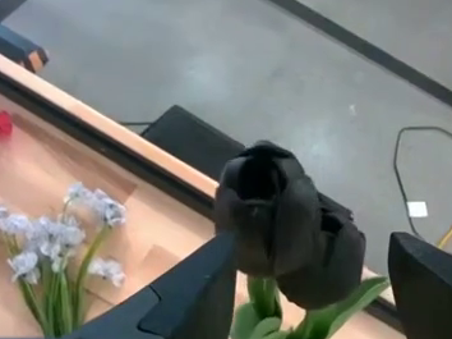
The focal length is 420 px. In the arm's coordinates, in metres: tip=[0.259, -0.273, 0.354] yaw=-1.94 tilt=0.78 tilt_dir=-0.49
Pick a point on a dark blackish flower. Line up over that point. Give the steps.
Dark blackish flower: at (286, 233)
Where the gripper would land: (301, 281)
Offset right in the picture ≈ -0.009 m
Offset up in the picture ≈ 0.009 m
Picture right, in the arm's axes = (cos(yaw), sin(yaw)) = (cos(-1.94), sin(-1.94)) = (-0.361, -0.933)
Picture up, in the arm's axes = (-sin(yaw), cos(yaw)) = (0.933, -0.361)
Move = offset right × picture right + offset up × picture up = -0.009 × (-0.361, -0.933) + 0.009 × (0.933, -0.361) = (0.012, 0.005) m
Goal = tip + move = (0.259, -0.273) + (0.012, 0.005) = (0.271, -0.268) m
Distance to move = √(0.012² + 0.005²) = 0.013 m
Lined up before moving (within 0.02 m)? 0.013 < 0.02, so yes
